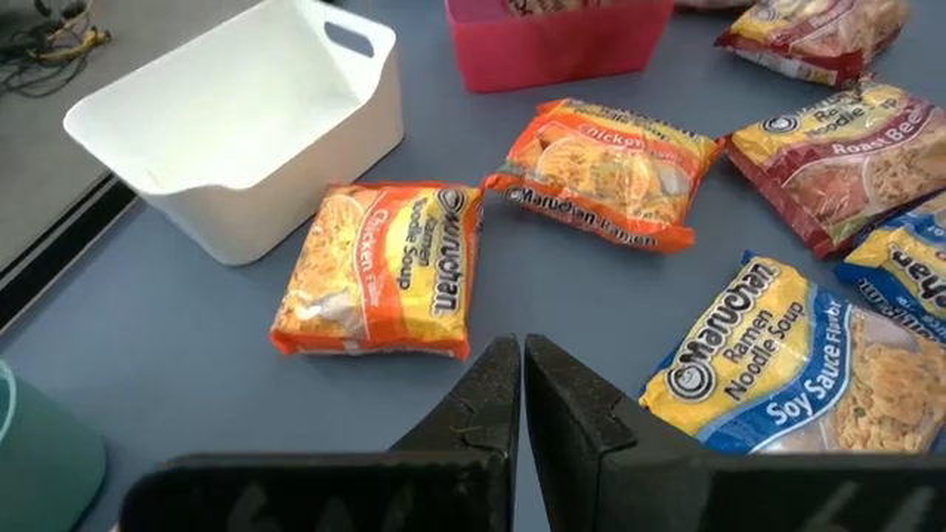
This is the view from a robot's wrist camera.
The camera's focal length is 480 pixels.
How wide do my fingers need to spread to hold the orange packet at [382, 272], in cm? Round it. 11 centimetres
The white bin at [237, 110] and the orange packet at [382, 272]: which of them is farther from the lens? the white bin
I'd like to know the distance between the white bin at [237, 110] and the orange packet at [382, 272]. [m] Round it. 0.22 metres
